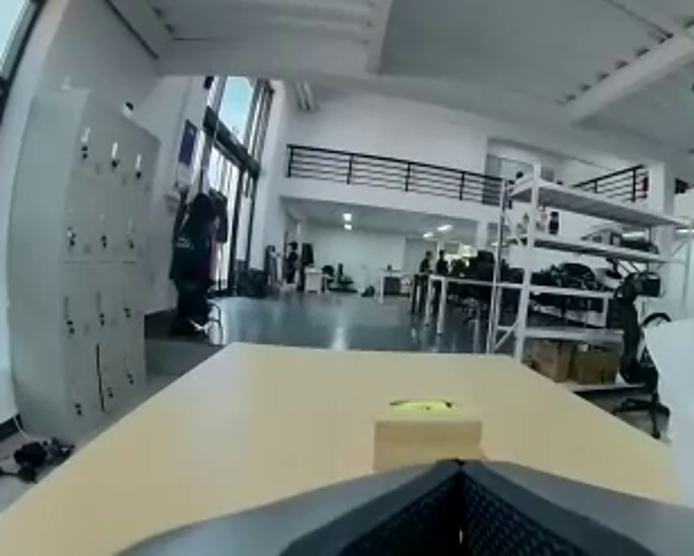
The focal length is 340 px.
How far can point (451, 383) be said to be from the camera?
80.9 cm

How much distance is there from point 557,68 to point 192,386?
310.1 cm

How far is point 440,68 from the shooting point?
8.638 feet

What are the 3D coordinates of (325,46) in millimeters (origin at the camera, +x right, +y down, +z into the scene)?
(-270, -1861, 2572)

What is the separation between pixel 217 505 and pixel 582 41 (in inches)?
116.74

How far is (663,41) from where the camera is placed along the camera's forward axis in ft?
4.550

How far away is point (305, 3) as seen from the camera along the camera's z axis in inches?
83.56

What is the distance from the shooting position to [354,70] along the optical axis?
2.617 m

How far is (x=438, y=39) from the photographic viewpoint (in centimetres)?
225.5

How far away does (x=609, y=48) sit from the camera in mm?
1706

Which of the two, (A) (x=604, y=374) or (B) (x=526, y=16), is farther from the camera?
(A) (x=604, y=374)

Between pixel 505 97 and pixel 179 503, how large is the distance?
3.385 metres

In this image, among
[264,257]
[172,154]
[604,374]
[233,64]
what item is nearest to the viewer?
[604,374]

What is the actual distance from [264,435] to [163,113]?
3404 mm

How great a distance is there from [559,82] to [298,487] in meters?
3.301

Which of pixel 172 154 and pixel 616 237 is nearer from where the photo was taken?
pixel 616 237

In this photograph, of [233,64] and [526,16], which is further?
[233,64]

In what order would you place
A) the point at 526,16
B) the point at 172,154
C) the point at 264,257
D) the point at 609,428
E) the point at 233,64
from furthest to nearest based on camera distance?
the point at 264,257
the point at 172,154
the point at 233,64
the point at 526,16
the point at 609,428

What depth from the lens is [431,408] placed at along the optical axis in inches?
18.15

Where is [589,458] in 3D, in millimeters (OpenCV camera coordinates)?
(376, 301, 413)

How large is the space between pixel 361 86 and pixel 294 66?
576mm

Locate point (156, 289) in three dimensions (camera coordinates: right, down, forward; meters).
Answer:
(-1.854, 0.090, 3.336)

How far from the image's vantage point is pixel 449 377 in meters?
0.870
